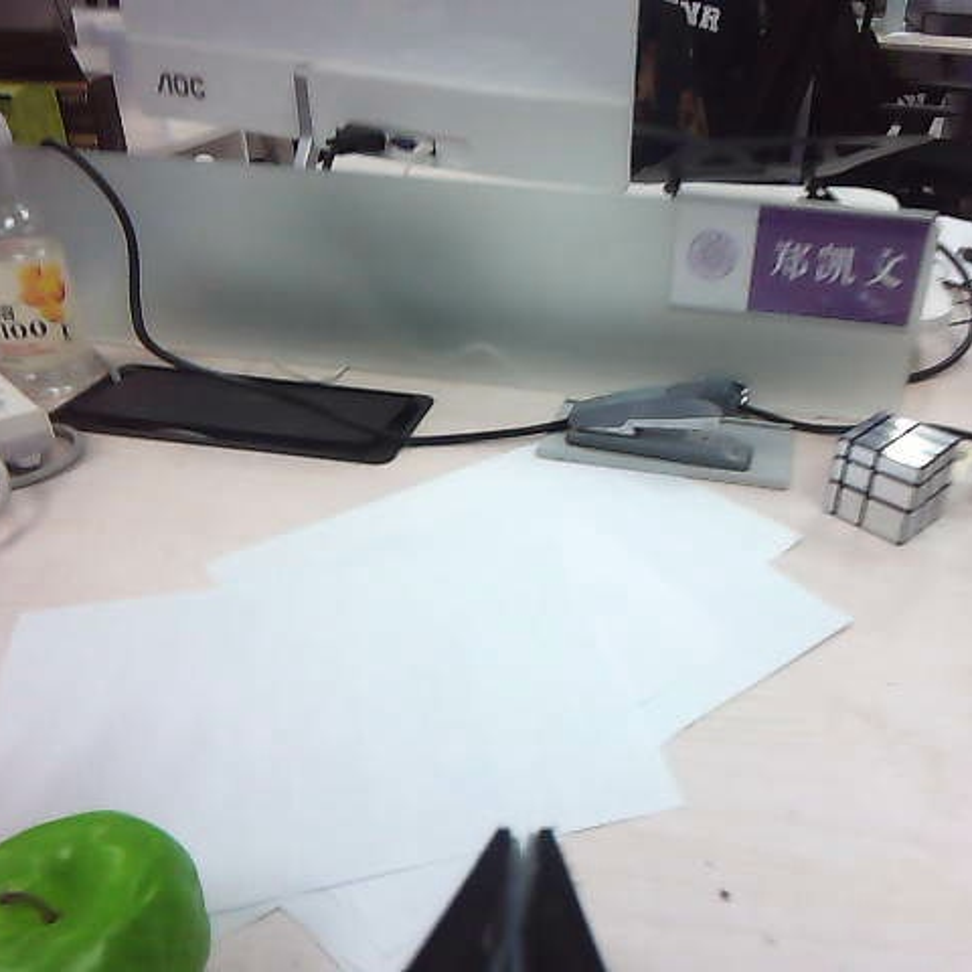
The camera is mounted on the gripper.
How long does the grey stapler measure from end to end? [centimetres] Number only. 10.8
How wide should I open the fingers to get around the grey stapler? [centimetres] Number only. 5.1
